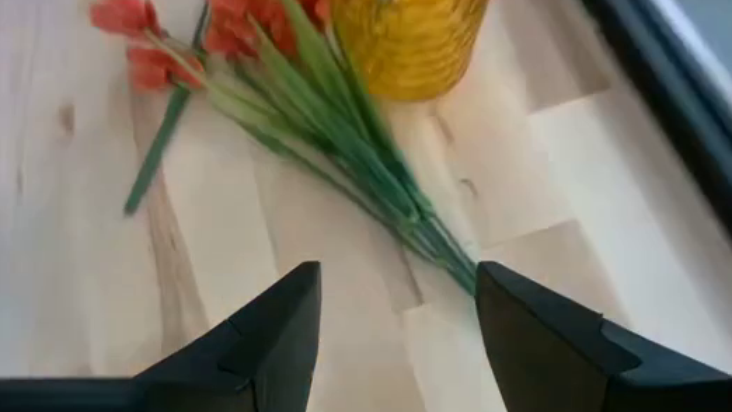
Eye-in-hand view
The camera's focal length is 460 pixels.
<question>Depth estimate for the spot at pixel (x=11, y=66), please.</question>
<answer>about 261 mm</answer>
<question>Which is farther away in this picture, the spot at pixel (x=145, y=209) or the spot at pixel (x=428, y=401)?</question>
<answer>the spot at pixel (x=145, y=209)</answer>
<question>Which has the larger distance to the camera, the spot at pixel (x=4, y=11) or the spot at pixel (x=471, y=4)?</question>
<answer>the spot at pixel (x=4, y=11)</answer>
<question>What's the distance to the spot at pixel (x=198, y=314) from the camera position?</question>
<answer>about 198 mm</answer>
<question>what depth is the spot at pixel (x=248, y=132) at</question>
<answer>about 227 mm</answer>
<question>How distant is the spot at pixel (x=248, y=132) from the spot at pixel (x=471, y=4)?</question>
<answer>about 120 mm</answer>
